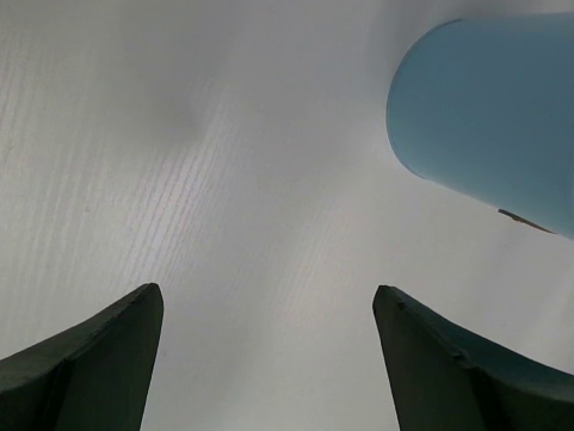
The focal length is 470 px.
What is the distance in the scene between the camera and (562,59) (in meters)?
0.198

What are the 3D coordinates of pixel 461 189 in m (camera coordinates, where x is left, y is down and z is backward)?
(-0.102, -0.015, -0.274)

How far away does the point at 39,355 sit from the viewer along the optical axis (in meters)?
0.088

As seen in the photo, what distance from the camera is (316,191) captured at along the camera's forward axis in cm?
30.2

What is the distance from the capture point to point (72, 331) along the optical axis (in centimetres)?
10.2

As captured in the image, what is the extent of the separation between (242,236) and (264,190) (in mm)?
32

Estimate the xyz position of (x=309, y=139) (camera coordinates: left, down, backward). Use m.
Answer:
(-0.014, -0.046, -0.288)

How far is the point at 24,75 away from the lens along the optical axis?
0.222 m

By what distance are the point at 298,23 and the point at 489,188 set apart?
13.6 cm

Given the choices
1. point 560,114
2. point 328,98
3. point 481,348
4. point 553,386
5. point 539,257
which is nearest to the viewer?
point 553,386

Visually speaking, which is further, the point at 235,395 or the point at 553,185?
the point at 235,395

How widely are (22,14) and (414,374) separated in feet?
0.742

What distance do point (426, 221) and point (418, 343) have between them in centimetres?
24.4

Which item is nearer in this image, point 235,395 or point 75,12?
point 75,12

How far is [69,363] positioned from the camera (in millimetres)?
83

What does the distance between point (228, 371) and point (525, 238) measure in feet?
0.869

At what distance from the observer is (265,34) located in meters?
0.258

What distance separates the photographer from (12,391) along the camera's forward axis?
0.214 ft

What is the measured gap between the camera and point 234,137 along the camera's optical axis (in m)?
0.270

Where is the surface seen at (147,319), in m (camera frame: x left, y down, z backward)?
(0.040, 0.030, -0.131)

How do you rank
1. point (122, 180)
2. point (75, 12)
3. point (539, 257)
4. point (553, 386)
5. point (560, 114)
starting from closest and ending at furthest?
point (553, 386) < point (560, 114) < point (75, 12) < point (122, 180) < point (539, 257)

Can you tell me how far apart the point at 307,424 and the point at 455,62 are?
28.5 centimetres

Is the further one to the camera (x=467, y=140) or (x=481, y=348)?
(x=467, y=140)
